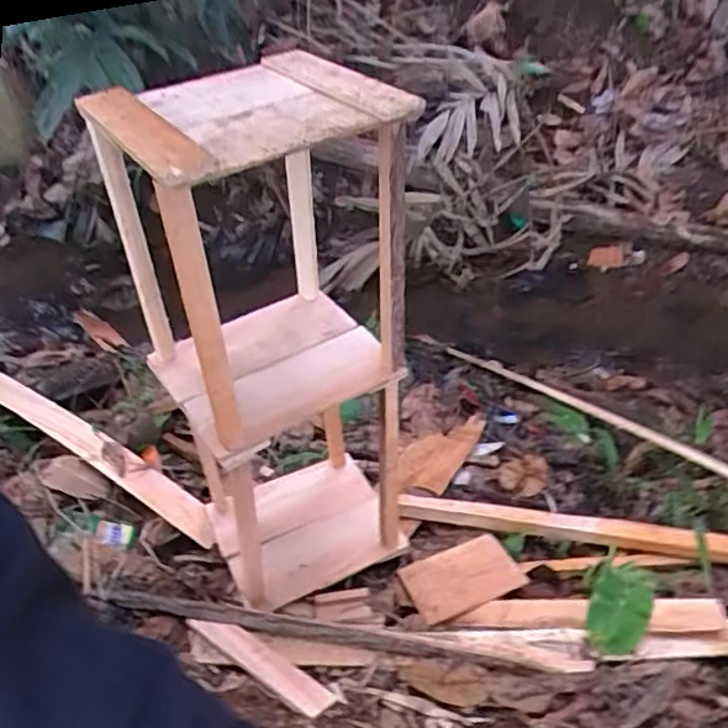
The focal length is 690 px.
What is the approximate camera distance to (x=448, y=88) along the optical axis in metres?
2.152

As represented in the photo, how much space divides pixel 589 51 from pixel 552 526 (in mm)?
1544

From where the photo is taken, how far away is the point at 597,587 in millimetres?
841

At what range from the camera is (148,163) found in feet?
1.758

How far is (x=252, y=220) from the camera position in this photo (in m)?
2.339

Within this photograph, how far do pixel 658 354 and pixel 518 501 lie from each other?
0.761 metres

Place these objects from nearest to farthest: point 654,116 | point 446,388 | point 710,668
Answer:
point 710,668
point 446,388
point 654,116

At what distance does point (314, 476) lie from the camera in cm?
112.0

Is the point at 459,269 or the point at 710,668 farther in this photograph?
the point at 459,269

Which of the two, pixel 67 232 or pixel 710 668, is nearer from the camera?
pixel 710 668

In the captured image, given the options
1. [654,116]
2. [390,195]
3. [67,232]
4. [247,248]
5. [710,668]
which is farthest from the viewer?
[67,232]

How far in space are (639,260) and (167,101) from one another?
5.386ft

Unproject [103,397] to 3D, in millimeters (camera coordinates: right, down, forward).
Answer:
(-521, 68, 1386)

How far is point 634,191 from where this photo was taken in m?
2.019

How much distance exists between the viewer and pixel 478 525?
1066 mm

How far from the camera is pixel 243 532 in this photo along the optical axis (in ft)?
2.894

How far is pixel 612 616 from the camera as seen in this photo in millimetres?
837

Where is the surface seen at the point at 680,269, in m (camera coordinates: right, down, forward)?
(0.920, -0.274, 2.017)

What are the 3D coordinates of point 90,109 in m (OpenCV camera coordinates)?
(-0.249, -0.232, 0.632)

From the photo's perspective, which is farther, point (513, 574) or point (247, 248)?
point (247, 248)

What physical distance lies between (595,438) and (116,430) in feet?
2.734

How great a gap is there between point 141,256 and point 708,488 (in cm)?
95.1

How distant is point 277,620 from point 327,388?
0.332 meters
